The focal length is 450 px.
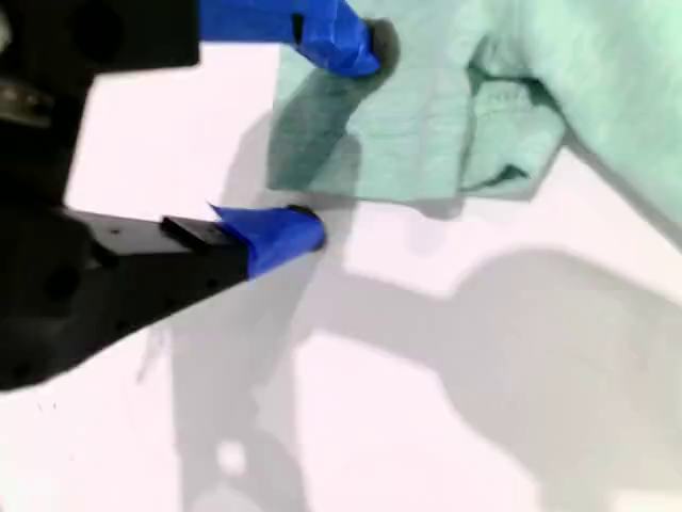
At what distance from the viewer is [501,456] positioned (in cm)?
10.2

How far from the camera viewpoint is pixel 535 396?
97 millimetres

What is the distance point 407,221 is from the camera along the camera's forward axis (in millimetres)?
111

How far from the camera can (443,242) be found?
0.350 feet

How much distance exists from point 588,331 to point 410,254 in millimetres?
42

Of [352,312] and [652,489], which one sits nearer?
[652,489]

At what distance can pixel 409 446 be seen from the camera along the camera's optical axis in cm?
11.4

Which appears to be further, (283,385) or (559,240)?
(283,385)

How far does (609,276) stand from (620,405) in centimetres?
2.7

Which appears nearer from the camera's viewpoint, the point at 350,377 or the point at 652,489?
the point at 652,489

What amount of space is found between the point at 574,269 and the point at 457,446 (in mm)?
53

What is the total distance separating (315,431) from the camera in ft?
0.428

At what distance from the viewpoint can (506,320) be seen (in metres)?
0.099

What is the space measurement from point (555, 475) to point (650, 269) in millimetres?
50

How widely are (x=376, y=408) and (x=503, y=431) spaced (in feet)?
0.106

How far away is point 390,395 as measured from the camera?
0.117m

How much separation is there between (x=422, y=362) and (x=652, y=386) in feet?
0.151

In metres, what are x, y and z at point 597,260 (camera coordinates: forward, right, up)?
(0.090, 0.045, -0.003)

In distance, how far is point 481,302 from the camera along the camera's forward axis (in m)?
0.102

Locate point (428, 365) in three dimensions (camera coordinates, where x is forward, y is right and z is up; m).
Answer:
(0.110, 0.015, -0.031)

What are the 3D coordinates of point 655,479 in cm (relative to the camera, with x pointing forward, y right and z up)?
(8.7, 5.4, -4.7)
